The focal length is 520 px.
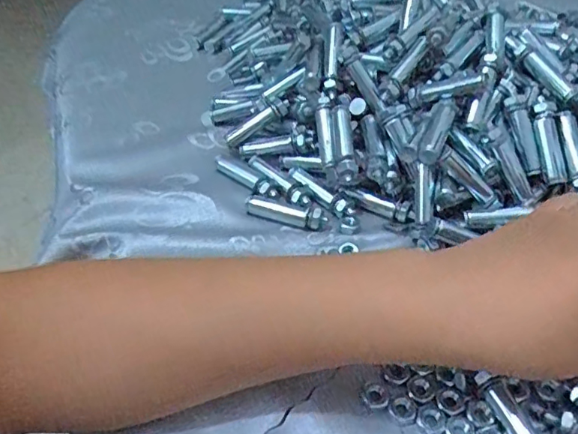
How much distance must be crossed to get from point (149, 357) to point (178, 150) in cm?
18.8

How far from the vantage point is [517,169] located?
315 millimetres

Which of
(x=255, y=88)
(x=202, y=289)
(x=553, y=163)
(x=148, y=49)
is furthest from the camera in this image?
(x=148, y=49)

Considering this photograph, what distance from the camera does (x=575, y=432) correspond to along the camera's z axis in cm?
23.6

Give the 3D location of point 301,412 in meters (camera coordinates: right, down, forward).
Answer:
(0.006, 0.096, 0.253)

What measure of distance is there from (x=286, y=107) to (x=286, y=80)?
0.069ft

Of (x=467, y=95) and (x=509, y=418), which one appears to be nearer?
(x=509, y=418)

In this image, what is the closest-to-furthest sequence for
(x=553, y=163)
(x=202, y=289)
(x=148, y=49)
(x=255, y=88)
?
1. (x=202, y=289)
2. (x=553, y=163)
3. (x=255, y=88)
4. (x=148, y=49)

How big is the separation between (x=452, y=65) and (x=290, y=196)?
0.454 feet

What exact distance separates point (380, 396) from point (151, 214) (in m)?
0.18

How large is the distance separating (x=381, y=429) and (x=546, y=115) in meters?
0.21

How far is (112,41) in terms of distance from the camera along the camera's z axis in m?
0.38

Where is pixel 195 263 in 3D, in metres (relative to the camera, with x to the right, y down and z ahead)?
(-0.045, 0.022, 0.246)

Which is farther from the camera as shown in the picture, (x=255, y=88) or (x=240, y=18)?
(x=240, y=18)

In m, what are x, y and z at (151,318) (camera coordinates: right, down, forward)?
(-0.062, 0.046, 0.231)

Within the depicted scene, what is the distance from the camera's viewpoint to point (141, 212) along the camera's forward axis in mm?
336

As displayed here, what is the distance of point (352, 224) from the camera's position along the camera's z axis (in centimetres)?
32.8

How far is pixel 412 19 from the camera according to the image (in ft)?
1.20

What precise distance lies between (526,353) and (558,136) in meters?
0.17

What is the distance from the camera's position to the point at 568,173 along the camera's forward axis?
310mm

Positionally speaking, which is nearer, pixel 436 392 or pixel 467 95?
pixel 436 392

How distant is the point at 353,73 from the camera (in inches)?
13.82

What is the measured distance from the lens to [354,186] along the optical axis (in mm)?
342
